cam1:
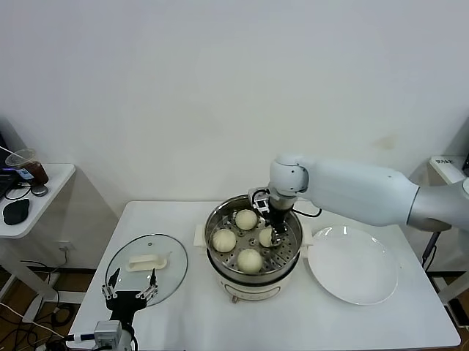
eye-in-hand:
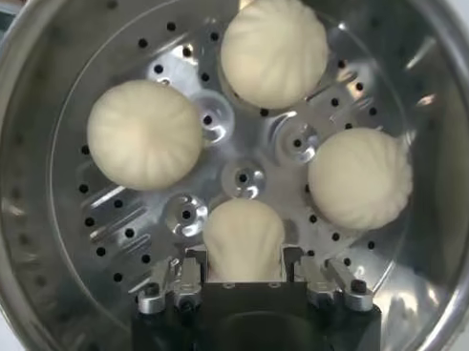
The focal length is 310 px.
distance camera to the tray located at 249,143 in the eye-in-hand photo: 25cm
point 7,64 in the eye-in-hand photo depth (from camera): 17cm
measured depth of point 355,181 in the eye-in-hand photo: 20cm
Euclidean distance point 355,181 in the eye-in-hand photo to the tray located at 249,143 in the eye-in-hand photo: 8cm
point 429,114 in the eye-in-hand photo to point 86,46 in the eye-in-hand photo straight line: 25cm
